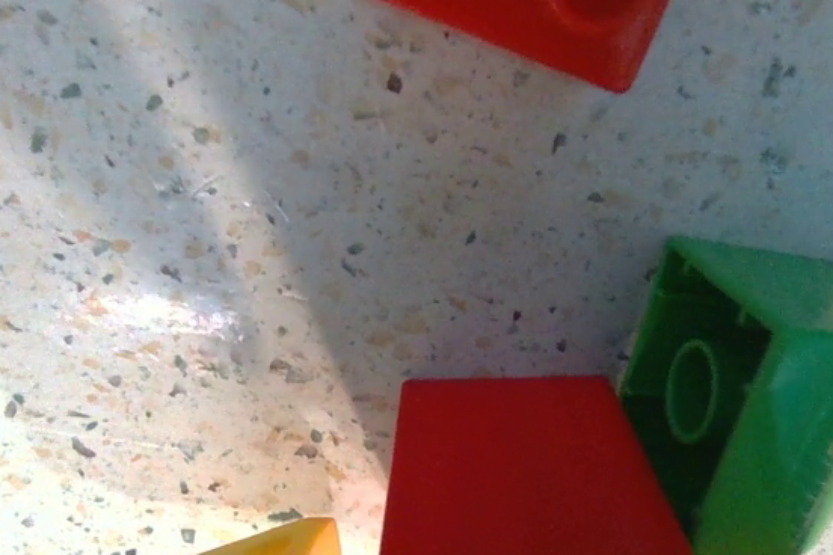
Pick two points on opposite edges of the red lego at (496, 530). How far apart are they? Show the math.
Actual span ≈ 3.2 cm
Edges: (384, 530), (681, 530)
Span in pixels = 681 − 384 = 297 px
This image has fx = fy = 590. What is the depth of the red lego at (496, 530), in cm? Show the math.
Distance from the camera = focal length × actual span / span in pixels = 590 × 3.2 / 297 = 6.4 cm
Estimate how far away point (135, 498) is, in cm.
9.8
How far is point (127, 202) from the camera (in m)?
0.078
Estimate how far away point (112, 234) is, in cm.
8.0
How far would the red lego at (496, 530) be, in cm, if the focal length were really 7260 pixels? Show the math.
Distance from the camera = focal length × actual span / span in pixels = 7260 × 3.2 / 297 = 78.2 cm
